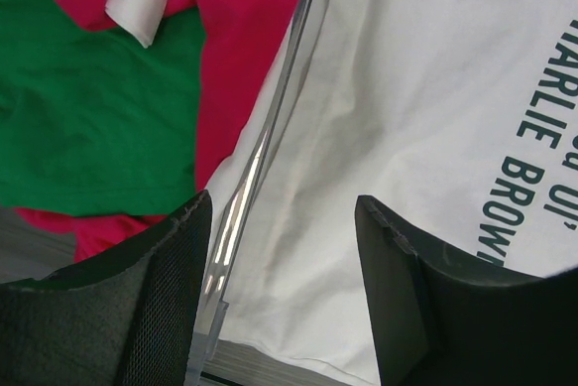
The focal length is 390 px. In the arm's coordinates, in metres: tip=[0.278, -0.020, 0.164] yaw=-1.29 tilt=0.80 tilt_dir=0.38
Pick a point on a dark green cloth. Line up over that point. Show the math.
Dark green cloth: at (88, 113)
Where the gripper would land: (307, 161)
Offset right in the image ≈ -0.152 m
Offset up in the image ≈ 0.037 m
Image right, in the arm's axes = (cos(yaw), sin(yaw)) = (cos(-1.29), sin(-1.29)) = (0.277, -0.961)
Image up, in the arm's axes = (-sin(yaw), cos(yaw)) = (0.961, 0.277)
Move = offset right × image right + offset up × image up = -0.152 × (0.277, -0.961) + 0.037 × (0.961, 0.277) = (-0.007, 0.156) m
New position = tip + move = (0.278, -0.020) + (-0.007, 0.156) = (0.271, 0.136) m
Length of the move = √((-0.007)² + 0.156²) = 0.156 m
Already lined up (within 0.02 m)? 0.156 ≥ 0.02, so no
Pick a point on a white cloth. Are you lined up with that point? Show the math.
White cloth: at (451, 9)
Where the gripper would land: (307, 161)
Offset right in the image ≈ 0.103 m
Offset up in the image ≈ 0.112 m
Image right, in the arm's axes = (cos(yaw), sin(yaw)) = (cos(-1.29), sin(-1.29)) = (0.277, -0.961)
Image up, in the arm's axes = (-sin(yaw), cos(yaw)) = (0.961, 0.277)
Move = offset right × image right + offset up × image up = 0.103 × (0.277, -0.961) + 0.112 × (0.961, 0.277) = (0.136, -0.068) m
New position = tip + move = (0.278, -0.020) + (0.136, -0.068) = (0.414, -0.088) m
Length of the move = √(0.136² + (-0.068)²) = 0.152 m
Lined up (within 0.02 m)? 0.152 ≥ 0.02, so no
